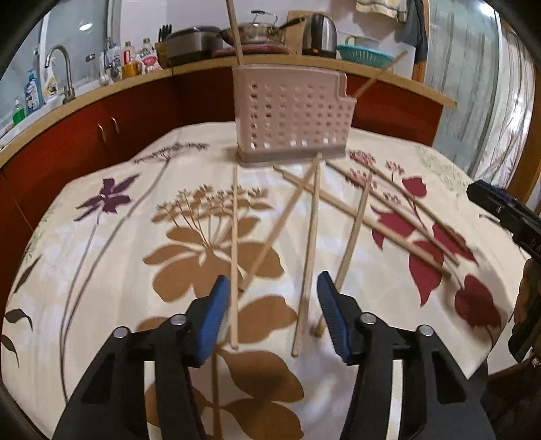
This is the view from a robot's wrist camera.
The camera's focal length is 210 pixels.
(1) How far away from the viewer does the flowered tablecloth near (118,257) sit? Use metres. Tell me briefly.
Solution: The flowered tablecloth near (118,257) sits 0.172 metres from the camera.
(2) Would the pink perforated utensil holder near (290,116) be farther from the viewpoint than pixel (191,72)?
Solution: nope
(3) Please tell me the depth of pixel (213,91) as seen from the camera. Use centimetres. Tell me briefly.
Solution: The camera sees pixel (213,91) at a depth of 69.0 centimetres.
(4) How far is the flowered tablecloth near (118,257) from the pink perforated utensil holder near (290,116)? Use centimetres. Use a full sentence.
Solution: The distance separating the flowered tablecloth near (118,257) and the pink perforated utensil holder near (290,116) is roughly 27.2 centimetres.
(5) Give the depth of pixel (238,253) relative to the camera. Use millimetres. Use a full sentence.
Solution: From the viewpoint of this photo, pixel (238,253) is 185 millimetres away.
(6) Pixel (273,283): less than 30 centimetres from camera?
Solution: yep
